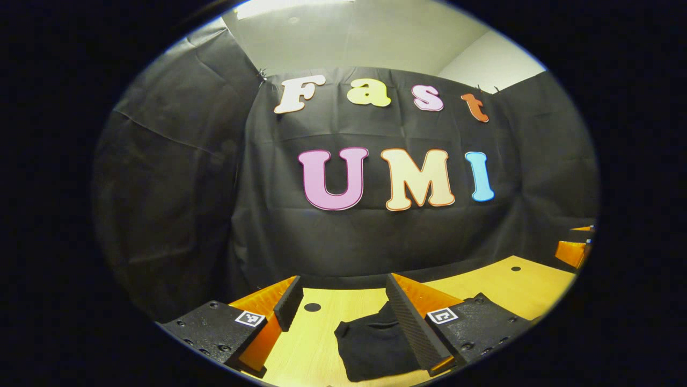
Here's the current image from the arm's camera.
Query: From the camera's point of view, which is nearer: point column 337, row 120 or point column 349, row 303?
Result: point column 349, row 303
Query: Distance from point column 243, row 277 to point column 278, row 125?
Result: roughly 87.4 centimeters
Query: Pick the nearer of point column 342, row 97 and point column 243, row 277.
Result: point column 243, row 277
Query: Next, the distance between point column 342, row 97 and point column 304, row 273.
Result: roughly 99.7 centimeters
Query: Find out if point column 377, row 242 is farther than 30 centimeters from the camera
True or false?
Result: true
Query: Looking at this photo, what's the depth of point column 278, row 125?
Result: roughly 75.1 centimeters
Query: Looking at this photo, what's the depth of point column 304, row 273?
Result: roughly 70.0 centimeters
